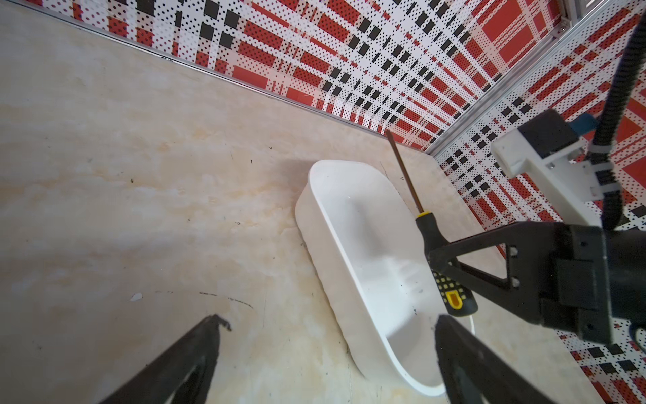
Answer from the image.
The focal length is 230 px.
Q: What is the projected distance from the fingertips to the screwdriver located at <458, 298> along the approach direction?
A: 81 mm.
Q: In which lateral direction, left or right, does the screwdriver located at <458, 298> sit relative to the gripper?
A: Right.
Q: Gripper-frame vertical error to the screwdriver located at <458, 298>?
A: 77 mm down.
